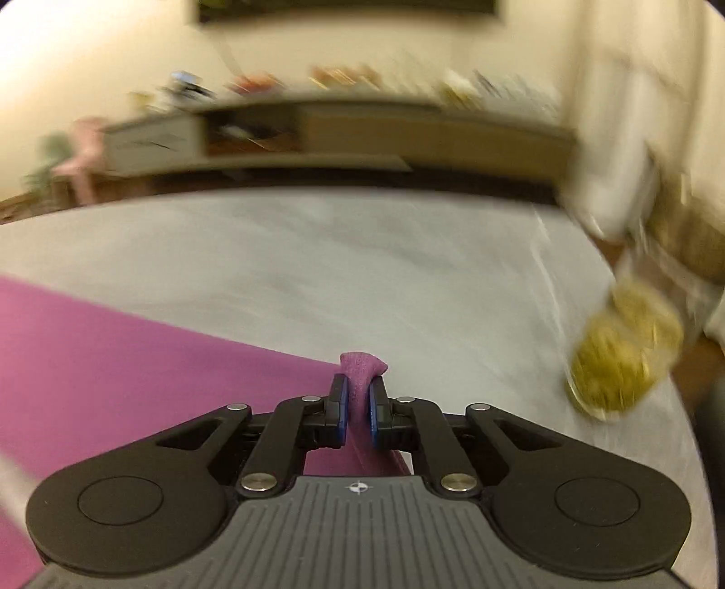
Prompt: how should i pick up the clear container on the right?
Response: grip its sides gently and keep it steady

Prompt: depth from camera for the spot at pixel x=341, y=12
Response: ~111.0 cm

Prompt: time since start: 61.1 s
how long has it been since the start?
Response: 61.1 s

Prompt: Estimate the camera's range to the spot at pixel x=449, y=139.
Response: ~116.0 cm

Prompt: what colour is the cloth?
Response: the cloth is purple.

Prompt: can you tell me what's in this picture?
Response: a black gripper is pinching a bit of fabric spread over a pale tabletop, with a clear container off to the right and a blurry sideboard in the background.

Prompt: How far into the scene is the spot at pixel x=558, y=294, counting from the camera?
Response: ~24.7 cm

